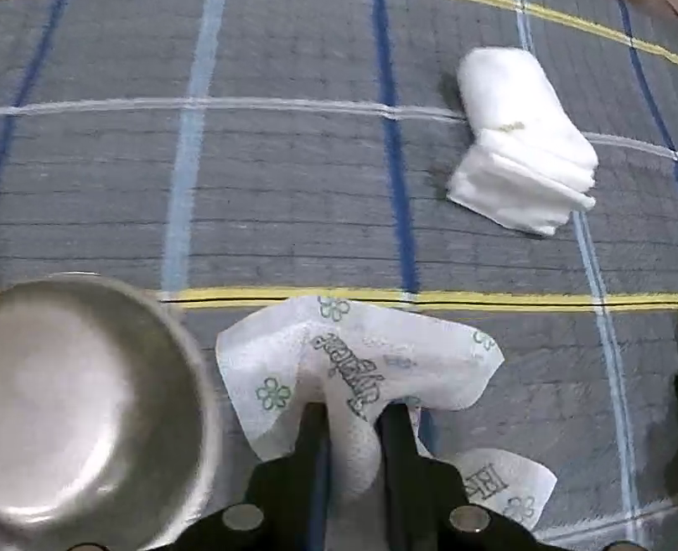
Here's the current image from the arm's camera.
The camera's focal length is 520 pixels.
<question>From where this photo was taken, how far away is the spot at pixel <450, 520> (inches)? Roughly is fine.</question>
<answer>Roughly 3 in.</answer>
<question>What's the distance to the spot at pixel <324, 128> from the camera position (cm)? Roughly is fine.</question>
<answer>Roughly 25 cm.</answer>
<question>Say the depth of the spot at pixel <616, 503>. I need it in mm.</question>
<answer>Roughly 198 mm.</answer>
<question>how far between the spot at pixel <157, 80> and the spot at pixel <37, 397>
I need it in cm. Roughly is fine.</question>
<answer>Roughly 18 cm.</answer>
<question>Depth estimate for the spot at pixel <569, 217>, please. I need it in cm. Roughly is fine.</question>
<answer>Roughly 26 cm.</answer>
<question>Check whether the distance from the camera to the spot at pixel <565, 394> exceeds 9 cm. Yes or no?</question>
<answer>Yes.</answer>
